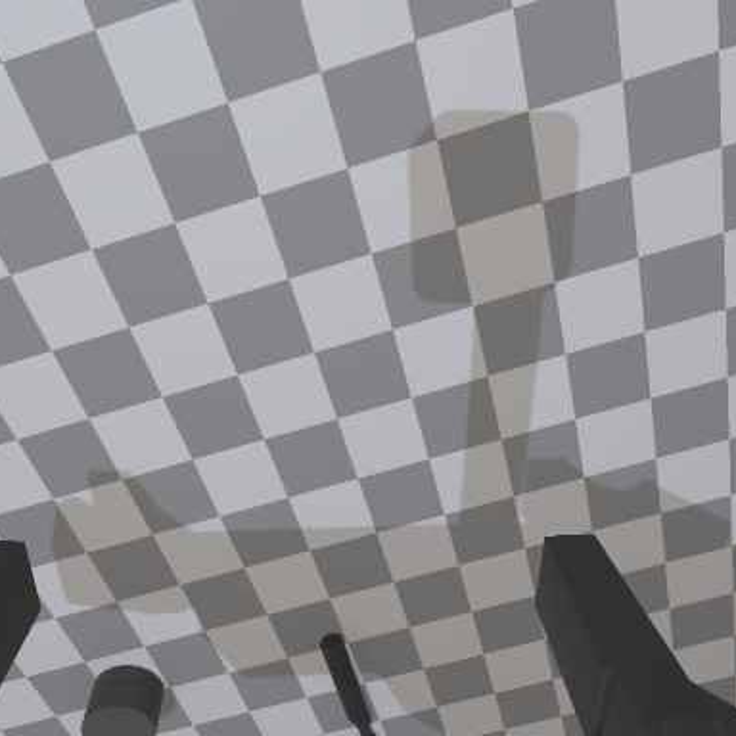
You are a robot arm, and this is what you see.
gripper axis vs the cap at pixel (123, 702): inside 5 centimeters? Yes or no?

no

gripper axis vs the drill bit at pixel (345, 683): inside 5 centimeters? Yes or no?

no

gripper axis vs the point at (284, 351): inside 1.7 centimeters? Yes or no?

no

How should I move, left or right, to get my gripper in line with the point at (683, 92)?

Right, I think.

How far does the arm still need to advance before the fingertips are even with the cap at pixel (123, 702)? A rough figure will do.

Around 3 centimeters forward.

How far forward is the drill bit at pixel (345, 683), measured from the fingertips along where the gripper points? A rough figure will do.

The drill bit at pixel (345, 683) is 4 centimeters ahead.

